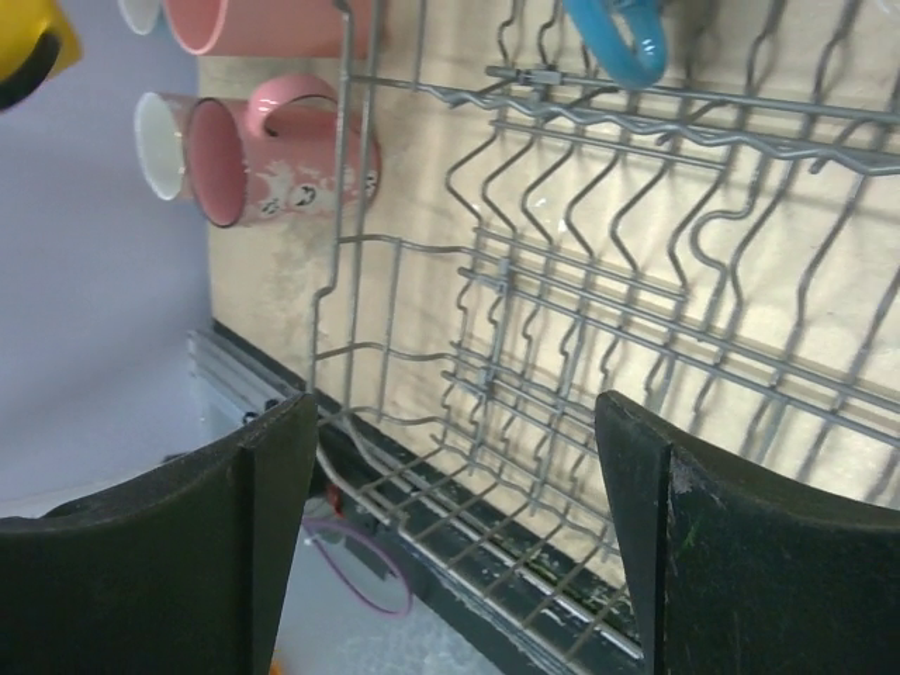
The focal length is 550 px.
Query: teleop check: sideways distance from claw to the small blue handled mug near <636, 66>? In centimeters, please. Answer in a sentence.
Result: Seen from the wrist camera, the small blue handled mug near <636, 66> is offset from the fingertips by 7.9 centimeters right.
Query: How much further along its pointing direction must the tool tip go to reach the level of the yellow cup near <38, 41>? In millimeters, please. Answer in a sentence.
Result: The remaining forward travel before the fingers are even with the yellow cup near <38, 41> is 253 millimeters.
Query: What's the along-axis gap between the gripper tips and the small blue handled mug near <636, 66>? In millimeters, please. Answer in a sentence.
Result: Counting only the direction the gripper points, the small blue handled mug near <636, 66> is ahead of the jaw tips by 164 millimeters.
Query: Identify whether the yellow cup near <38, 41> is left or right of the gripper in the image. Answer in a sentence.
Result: To line up with the yellow cup near <38, 41>, the gripper must shift left.
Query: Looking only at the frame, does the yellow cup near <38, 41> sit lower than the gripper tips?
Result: No.
